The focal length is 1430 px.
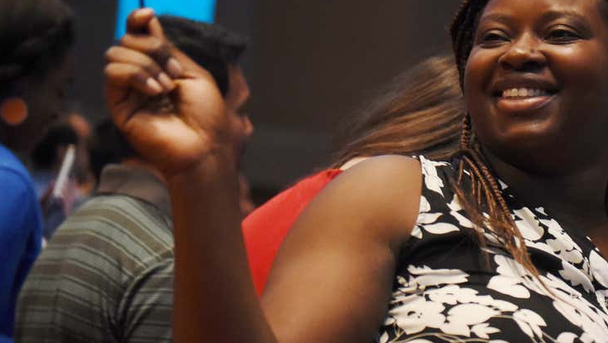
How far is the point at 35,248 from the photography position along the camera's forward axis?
2990 mm

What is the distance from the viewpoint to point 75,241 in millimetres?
2683

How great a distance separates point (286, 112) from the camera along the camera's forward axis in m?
7.99

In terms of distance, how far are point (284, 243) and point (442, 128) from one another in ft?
2.91

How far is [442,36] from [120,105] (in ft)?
20.3

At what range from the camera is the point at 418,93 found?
2468 millimetres

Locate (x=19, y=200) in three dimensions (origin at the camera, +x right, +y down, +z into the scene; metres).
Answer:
(-0.57, 0.06, 2.89)

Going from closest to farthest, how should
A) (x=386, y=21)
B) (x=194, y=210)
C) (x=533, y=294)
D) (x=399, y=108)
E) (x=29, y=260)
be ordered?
1. (x=194, y=210)
2. (x=533, y=294)
3. (x=399, y=108)
4. (x=29, y=260)
5. (x=386, y=21)

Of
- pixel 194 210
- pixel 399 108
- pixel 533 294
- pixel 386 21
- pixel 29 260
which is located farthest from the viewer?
pixel 386 21

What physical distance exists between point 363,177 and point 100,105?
6.59 m

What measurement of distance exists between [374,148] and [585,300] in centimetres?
77

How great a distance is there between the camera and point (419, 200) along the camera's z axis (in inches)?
64.4

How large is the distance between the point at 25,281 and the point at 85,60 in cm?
558

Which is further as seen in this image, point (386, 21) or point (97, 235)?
point (386, 21)

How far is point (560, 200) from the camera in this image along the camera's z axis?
5.94ft

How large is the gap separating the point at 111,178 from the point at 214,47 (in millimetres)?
339

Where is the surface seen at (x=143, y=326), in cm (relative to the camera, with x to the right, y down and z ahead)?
(-28, 28, 258)

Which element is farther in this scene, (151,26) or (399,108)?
(399,108)

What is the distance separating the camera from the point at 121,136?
3096 mm

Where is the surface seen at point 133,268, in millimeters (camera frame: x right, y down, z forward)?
(-308, 176, 2629)

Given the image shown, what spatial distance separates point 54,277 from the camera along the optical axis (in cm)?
266

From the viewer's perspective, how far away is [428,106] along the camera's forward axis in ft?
8.03
